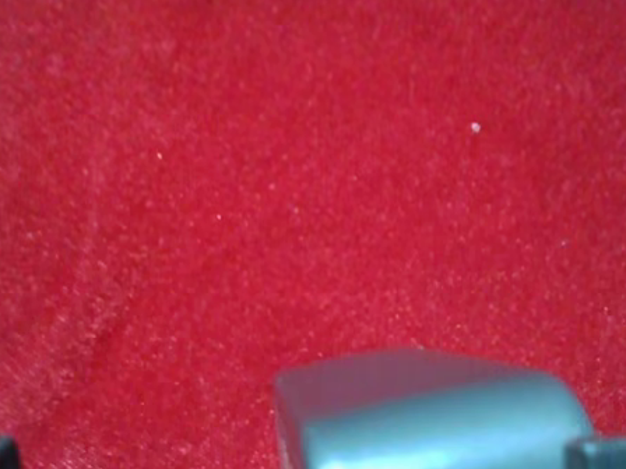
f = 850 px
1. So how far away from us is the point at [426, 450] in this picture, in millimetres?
Around 95 millimetres.
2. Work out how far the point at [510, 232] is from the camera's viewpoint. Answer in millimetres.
The point at [510, 232] sits about 200 millimetres away.
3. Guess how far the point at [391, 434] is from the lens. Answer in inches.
About 3.8 inches.
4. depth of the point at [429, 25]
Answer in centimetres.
Close to 20.4 centimetres.
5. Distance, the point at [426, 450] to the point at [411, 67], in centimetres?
Close to 12.5 centimetres.
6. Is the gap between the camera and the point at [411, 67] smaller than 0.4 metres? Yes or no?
yes
